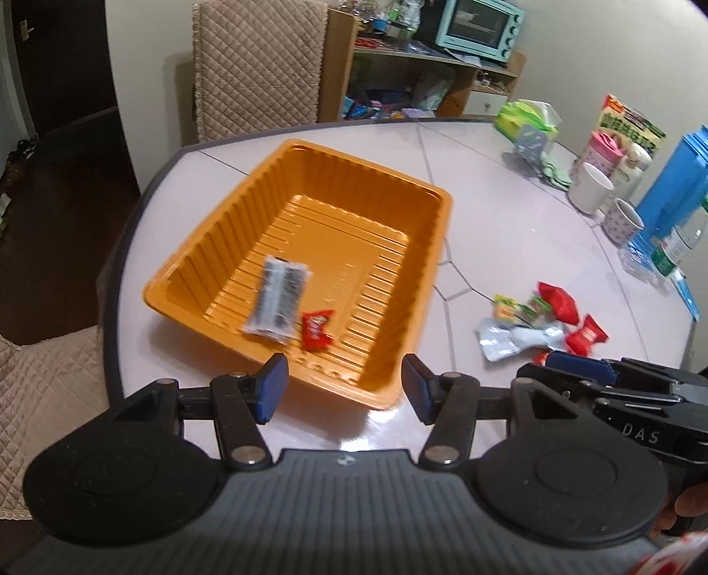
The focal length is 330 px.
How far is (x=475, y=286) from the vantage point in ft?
1.235

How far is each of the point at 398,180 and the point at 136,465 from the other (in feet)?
1.216

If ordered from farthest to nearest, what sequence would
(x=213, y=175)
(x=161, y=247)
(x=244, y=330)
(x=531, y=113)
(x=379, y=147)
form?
1. (x=531, y=113)
2. (x=379, y=147)
3. (x=213, y=175)
4. (x=161, y=247)
5. (x=244, y=330)

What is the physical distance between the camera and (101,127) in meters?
1.764

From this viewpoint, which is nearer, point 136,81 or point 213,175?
point 213,175

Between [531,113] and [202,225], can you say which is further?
[531,113]

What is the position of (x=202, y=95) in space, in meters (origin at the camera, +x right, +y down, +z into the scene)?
(-0.454, -0.580, 0.850)

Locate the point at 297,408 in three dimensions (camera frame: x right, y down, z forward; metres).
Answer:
(-0.042, 0.109, 0.263)

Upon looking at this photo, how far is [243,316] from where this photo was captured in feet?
0.994

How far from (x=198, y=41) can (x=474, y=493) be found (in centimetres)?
110.6

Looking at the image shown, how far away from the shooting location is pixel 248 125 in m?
1.013

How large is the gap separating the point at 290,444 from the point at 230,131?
1048 millimetres

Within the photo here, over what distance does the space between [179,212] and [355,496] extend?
409mm

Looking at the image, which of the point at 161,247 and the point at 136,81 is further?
the point at 136,81

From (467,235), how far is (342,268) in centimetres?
19.4

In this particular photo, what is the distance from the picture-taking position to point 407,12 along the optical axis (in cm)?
97.0

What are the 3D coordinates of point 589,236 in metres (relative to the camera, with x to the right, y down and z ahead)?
(0.469, -0.083, 0.506)

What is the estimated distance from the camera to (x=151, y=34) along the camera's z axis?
0.755 meters

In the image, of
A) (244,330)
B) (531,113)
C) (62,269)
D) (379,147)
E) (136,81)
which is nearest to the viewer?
(244,330)

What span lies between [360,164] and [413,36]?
113.7cm

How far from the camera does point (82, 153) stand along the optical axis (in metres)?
1.580

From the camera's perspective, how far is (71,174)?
1455mm

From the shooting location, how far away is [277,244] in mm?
362
